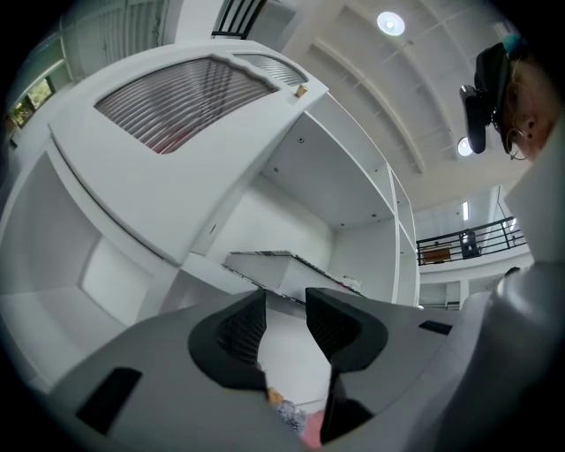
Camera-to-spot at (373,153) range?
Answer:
approximately 46.5 cm
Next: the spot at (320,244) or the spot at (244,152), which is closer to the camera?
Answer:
the spot at (244,152)
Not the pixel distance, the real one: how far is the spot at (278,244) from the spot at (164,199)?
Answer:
approximately 33.1 cm
